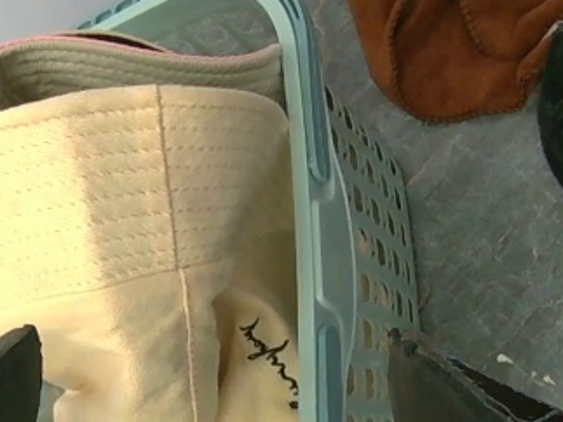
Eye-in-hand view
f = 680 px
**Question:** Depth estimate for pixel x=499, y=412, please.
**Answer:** It's about 9.8 cm away.

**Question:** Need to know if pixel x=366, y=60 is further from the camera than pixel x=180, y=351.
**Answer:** yes

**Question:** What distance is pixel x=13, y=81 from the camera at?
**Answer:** That's 23.9 cm.

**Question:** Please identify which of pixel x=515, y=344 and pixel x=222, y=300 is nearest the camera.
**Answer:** Pixel x=222, y=300 is nearer the lens.

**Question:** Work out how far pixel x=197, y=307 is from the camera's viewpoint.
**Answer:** That's 22.9 cm.

